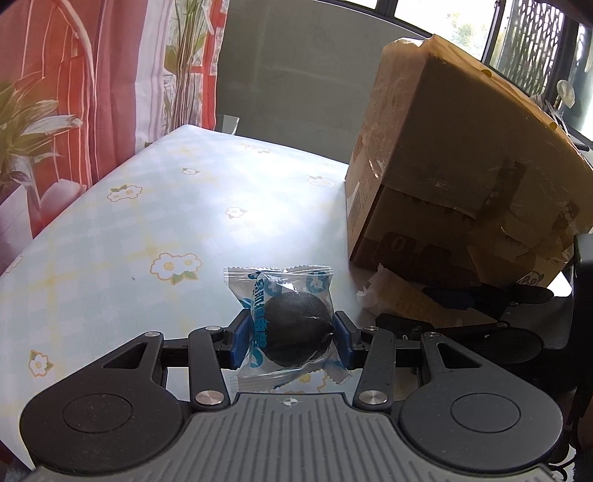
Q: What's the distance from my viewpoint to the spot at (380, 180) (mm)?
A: 226
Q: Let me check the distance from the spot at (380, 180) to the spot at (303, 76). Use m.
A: 1.310
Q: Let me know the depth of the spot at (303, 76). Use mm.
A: 1227
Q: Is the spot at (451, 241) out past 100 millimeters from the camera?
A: yes
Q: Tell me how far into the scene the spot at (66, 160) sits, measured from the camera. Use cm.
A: 26.0
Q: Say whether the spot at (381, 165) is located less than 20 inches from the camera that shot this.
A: yes
